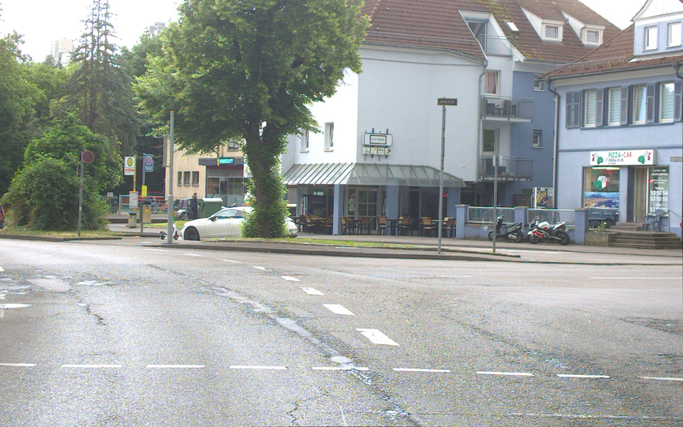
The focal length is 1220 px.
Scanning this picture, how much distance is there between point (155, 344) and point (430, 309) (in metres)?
5.73

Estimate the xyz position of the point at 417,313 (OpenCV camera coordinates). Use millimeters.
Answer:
(1028, 1360, 16026)

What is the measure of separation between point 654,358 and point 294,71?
2585cm

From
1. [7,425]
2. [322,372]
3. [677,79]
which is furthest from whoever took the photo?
[677,79]

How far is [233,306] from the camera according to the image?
1625cm

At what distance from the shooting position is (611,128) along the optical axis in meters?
52.1

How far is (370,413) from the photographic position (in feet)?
27.7

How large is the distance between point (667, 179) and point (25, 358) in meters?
43.6

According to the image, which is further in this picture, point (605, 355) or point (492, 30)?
point (492, 30)

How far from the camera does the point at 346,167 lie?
5788 centimetres

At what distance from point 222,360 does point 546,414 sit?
336cm

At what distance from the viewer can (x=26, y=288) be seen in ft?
62.3

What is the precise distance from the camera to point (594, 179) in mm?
53156

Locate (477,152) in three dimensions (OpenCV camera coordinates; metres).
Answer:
(6.62, -2.68, 58.32)

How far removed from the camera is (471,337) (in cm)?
1351

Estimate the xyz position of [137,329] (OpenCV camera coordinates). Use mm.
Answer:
(-2200, 1300, 13263)

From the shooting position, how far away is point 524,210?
6051 cm

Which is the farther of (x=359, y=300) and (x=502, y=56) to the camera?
(x=502, y=56)

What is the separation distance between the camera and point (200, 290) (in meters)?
18.5

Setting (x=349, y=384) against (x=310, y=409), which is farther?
(x=349, y=384)

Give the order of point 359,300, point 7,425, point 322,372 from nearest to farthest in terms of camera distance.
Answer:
point 7,425 < point 322,372 < point 359,300

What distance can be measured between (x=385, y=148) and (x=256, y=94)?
20355 mm

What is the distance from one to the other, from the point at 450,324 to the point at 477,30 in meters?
46.8
